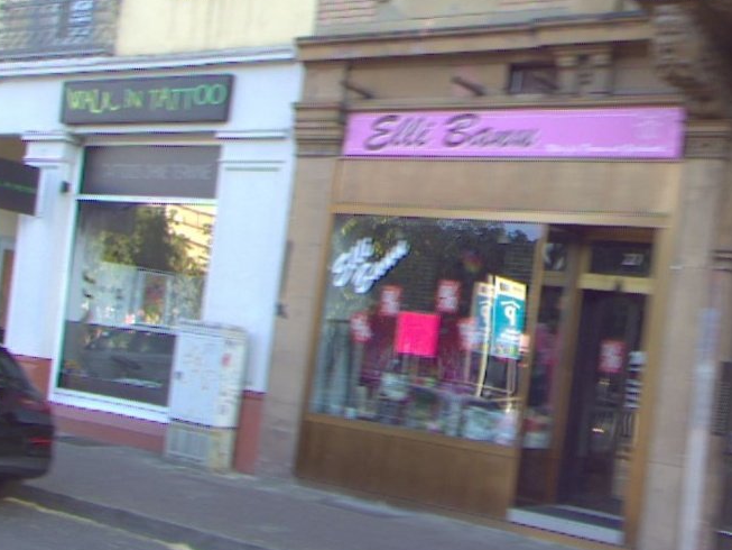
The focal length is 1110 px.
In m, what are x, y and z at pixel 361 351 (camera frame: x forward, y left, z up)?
(12.33, 0.02, -0.82)

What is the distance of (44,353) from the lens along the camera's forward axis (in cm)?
1498

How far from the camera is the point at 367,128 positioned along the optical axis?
11.7 metres

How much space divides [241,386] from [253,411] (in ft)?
0.92

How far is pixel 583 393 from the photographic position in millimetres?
10511

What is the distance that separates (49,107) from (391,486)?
741 centimetres

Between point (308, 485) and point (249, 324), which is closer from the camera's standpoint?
point (308, 485)

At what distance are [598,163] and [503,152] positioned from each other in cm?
106

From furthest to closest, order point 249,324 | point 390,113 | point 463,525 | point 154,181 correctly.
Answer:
point 154,181
point 249,324
point 390,113
point 463,525

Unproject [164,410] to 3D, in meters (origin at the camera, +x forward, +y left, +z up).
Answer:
(13.62, 2.33, -1.56)

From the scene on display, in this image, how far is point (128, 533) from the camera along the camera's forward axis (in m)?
9.29

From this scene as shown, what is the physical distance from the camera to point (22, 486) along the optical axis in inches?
397

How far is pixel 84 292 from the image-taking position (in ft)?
50.5

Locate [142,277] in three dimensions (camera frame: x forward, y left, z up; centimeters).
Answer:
(1569, 291, -7)

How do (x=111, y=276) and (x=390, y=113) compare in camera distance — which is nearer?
(x=390, y=113)

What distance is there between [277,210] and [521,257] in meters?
4.21

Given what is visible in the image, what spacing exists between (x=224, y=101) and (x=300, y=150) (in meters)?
1.50

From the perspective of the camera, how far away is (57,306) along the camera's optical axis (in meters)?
15.1

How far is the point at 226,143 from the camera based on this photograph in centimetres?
1312

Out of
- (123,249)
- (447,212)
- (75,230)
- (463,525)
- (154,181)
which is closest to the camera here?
(463,525)

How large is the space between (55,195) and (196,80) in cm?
291

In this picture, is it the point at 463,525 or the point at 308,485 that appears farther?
the point at 308,485

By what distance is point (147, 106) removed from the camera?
1386 centimetres
